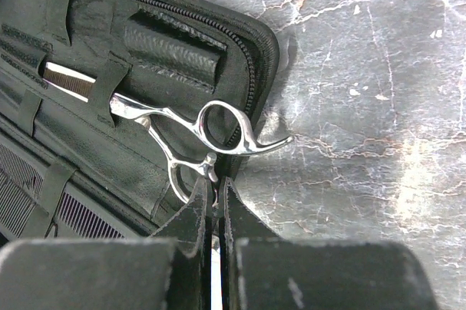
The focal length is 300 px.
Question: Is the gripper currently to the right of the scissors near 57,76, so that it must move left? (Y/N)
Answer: Y.

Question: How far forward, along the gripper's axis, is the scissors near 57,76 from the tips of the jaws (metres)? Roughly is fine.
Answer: Around 0.07 m to go.

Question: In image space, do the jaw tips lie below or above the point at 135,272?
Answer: In the 2D image, the jaw tips are above the point at 135,272.

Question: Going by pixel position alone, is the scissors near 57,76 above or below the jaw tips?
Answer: The scissors near 57,76 appears above the jaw tips in the camera image.

